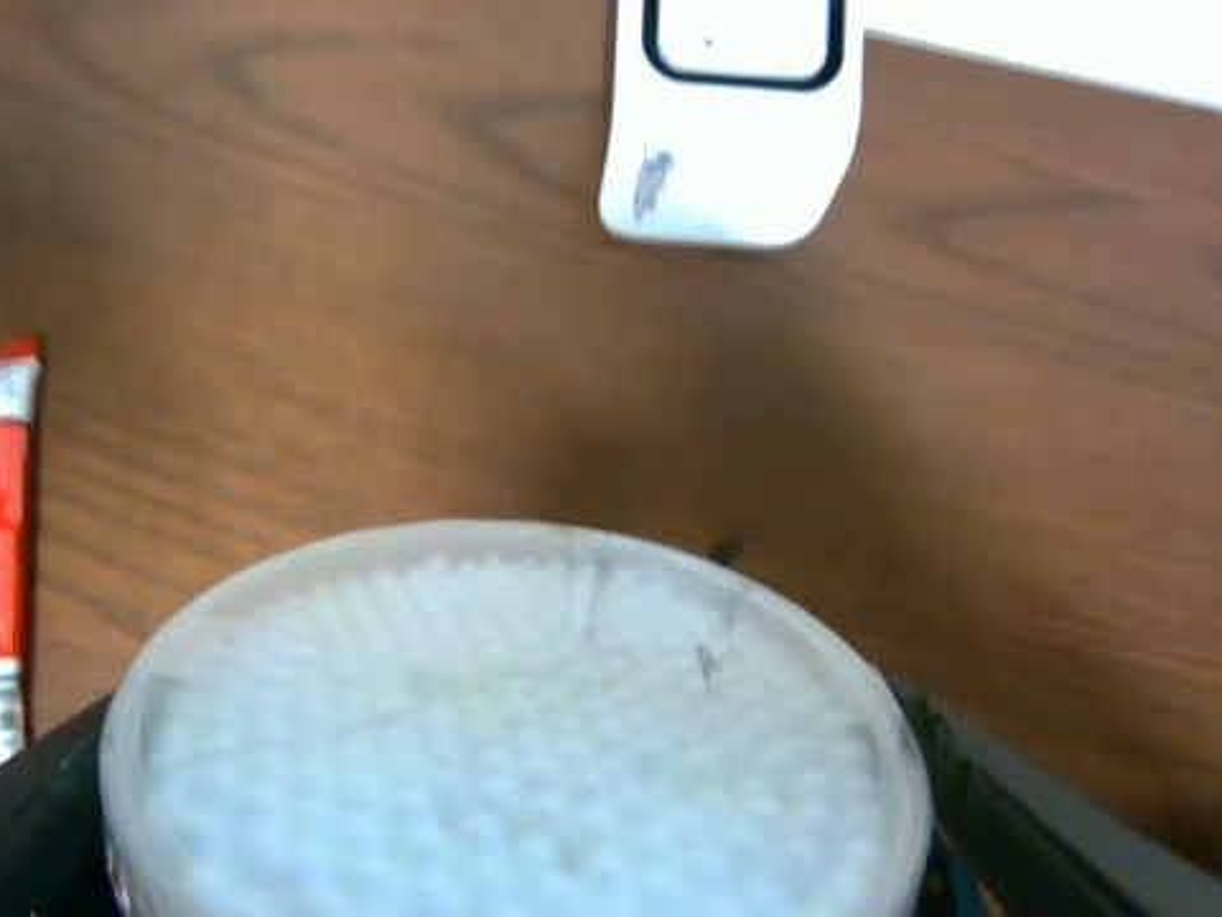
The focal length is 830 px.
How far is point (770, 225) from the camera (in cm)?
32.5
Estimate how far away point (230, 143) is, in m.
0.344
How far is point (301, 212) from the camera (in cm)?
33.4
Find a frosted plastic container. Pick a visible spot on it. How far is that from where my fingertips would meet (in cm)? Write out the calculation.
Where the fingertips would meet: at (509, 758), depth ~ 9.5 cm
Frosted plastic container: at (472, 717), depth ~ 7.7 cm
Forward = object depth - fingertip depth = 7.7 - 9.5 = -1.8 cm
Right of the fingertips ~ -0.3 cm
Down from the fingertips ~ -1.0 cm
Straight-line distance = sqrt(forward**2 + right**2 + down**2) = sqrt((-1.8)**2 + (-0.3)**2 + (-1.0)**2) = 2.1 cm
